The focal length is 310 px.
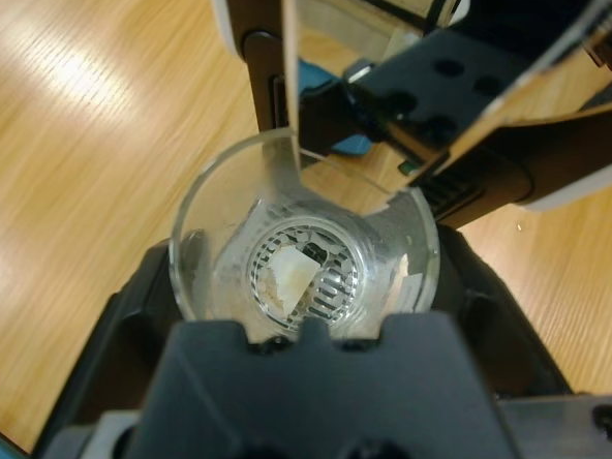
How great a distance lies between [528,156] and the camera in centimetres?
7.3

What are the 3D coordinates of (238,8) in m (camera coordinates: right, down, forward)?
(-0.016, -0.053, 0.078)

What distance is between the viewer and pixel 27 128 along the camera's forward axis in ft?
0.657

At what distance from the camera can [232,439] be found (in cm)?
3.9

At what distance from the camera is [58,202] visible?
0.189 metres

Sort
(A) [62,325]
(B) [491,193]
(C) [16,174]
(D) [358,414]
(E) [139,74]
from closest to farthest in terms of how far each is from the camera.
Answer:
1. (D) [358,414]
2. (B) [491,193]
3. (A) [62,325]
4. (C) [16,174]
5. (E) [139,74]

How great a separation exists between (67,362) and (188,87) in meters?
0.186

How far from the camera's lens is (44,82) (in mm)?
210

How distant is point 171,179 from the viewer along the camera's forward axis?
19.8 centimetres

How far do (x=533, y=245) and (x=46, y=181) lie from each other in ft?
1.042

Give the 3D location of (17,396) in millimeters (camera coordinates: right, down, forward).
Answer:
(-160, 92, 157)

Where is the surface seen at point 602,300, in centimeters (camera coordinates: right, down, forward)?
(19.7, 4.7, 19.8)

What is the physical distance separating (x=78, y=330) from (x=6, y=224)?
0.080m

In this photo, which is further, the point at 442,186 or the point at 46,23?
the point at 46,23

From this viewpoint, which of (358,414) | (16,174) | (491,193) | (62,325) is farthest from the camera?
(16,174)

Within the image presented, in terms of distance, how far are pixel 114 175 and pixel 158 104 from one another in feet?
0.184

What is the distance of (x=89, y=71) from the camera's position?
0.215 metres

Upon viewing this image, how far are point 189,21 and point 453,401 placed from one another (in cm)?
27.8

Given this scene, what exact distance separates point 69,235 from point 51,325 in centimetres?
5.3

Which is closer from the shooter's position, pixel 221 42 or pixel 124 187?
pixel 124 187

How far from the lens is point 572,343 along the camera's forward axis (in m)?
0.189

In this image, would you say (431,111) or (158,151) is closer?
(431,111)

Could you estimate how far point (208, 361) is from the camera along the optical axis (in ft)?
0.162
